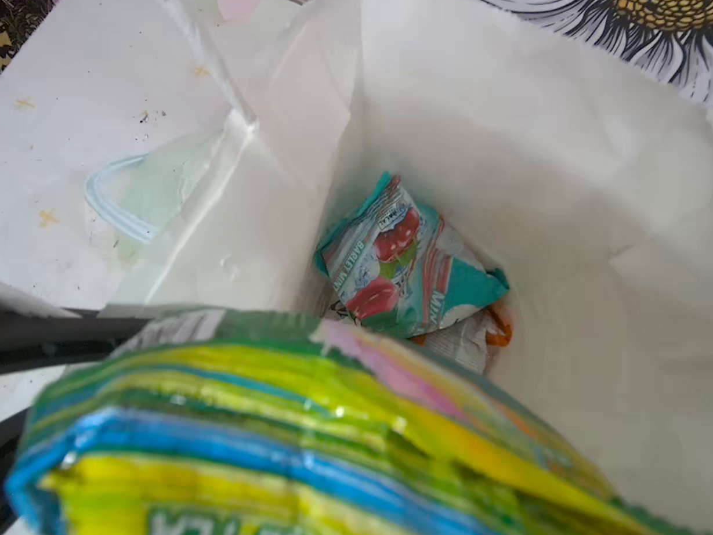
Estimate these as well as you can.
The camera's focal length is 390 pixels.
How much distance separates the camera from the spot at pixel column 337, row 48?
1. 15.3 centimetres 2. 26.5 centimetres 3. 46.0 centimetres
1

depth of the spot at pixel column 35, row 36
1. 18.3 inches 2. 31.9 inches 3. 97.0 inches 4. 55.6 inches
1

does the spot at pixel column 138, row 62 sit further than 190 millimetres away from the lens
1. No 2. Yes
2

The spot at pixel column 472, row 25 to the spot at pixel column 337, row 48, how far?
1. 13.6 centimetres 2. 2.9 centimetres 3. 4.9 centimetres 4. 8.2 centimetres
3

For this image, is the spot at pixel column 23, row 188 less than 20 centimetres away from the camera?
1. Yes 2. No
2

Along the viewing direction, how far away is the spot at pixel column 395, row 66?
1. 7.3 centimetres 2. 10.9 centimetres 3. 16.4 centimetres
3

